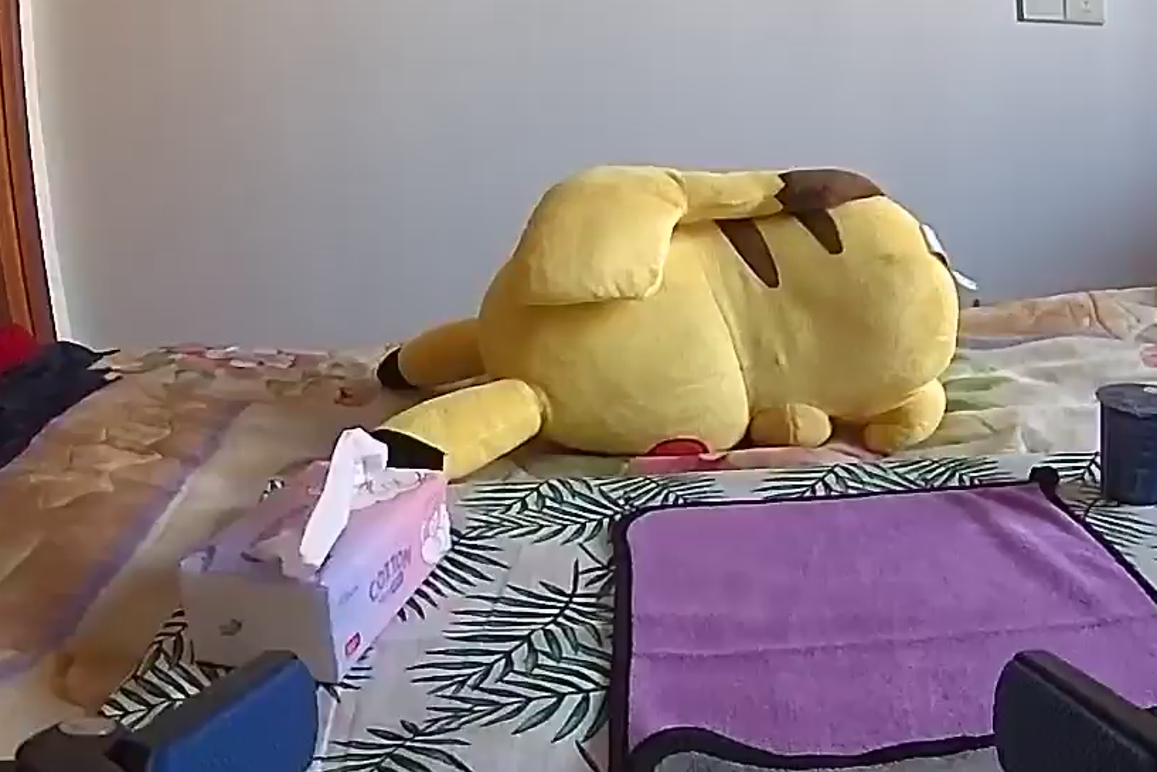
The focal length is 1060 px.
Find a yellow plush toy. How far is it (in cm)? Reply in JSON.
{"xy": [725, 326], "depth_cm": 78.9}
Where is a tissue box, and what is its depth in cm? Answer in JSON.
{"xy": [326, 584], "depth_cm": 44.7}
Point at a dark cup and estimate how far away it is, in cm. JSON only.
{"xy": [1143, 441], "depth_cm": 60.9}
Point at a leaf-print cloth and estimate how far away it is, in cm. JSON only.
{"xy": [497, 625], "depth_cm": 51.7}
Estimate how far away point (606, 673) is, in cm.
46.4
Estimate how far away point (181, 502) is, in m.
0.679
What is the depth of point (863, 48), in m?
1.682
